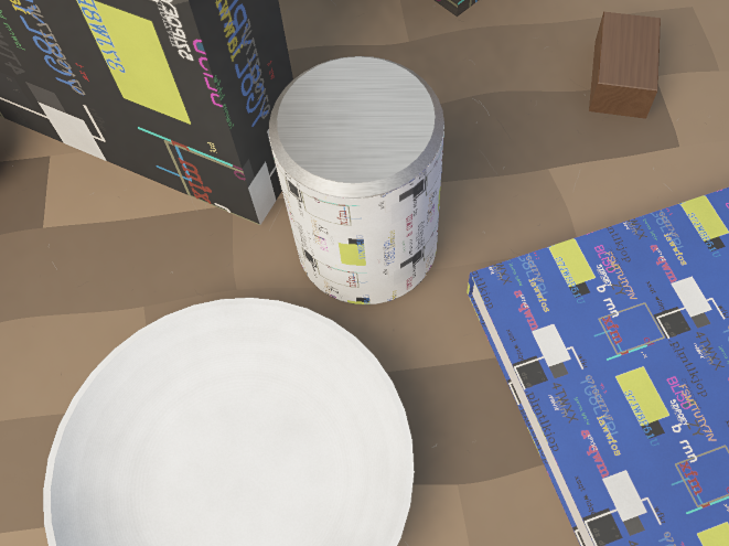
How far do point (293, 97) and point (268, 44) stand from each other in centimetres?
4.2

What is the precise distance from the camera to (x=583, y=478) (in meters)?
0.349

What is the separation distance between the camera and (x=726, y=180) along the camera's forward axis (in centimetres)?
44.2

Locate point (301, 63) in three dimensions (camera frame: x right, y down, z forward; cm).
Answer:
(-3.9, -12.9, 49.5)

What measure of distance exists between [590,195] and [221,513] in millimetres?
253

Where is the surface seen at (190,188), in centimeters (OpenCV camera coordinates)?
(-9.5, -4.7, 44.3)

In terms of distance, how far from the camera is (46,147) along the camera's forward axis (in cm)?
47.5

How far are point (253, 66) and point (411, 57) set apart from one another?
157 mm

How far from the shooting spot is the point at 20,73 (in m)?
0.420

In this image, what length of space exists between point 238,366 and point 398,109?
14.9 centimetres

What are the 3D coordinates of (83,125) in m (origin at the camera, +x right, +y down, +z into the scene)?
(-0.152, -0.080, 0.439)

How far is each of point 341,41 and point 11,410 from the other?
0.929 ft

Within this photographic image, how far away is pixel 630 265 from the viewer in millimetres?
395

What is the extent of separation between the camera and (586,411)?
36.3 cm

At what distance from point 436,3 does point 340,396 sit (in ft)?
0.885

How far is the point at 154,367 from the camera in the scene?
38.8cm

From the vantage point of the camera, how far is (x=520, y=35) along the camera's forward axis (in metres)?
0.497

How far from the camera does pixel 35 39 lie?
38.0 cm
